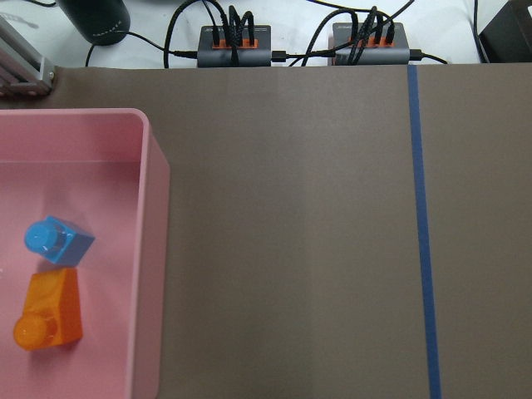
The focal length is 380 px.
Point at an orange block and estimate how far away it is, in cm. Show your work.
Location: (51, 320)
Edges: (42, 273), (49, 346)
Size in the image = sqrt((49 - 42)^2 + (346 - 273)^2) = 73 px
Actual size ≈ 6.5 cm
Depth = focal length * actual size / size in the image = 380 * 6.5 / 73 = 33.8 cm
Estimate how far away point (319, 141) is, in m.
0.389
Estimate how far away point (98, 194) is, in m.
0.378
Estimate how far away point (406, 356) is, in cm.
34.6
